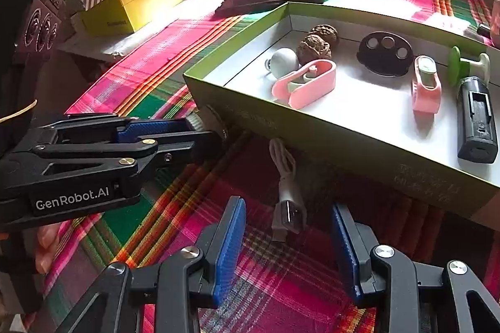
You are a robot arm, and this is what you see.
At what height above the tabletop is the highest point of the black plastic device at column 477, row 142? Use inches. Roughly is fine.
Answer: 1in
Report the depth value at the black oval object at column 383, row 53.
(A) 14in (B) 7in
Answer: (B)
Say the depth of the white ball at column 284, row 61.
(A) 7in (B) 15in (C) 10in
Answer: (A)
